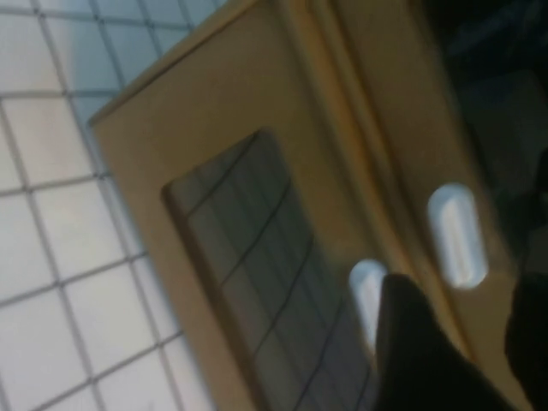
**What's the straight distance from the spot at <187, 139> over to the spot at <402, 294>? I need it in cm. Digits only.**
17.1

**Quick one: the spot at <187, 139> nearer the lens than the spot at <413, 94>?**
nope

**ok so the spot at <441, 237> and the spot at <72, 386>, which one is further away from the camera in this shot**
spot at <72, 386>

**How far into the scene is the spot at <20, 365>, counting from the camera? I need it in cm. Digits only.**
23.9

**In terms of distance to the camera, which is greater: the spot at <402, 294> or the spot at <360, 205>?**
spot at <360, 205>

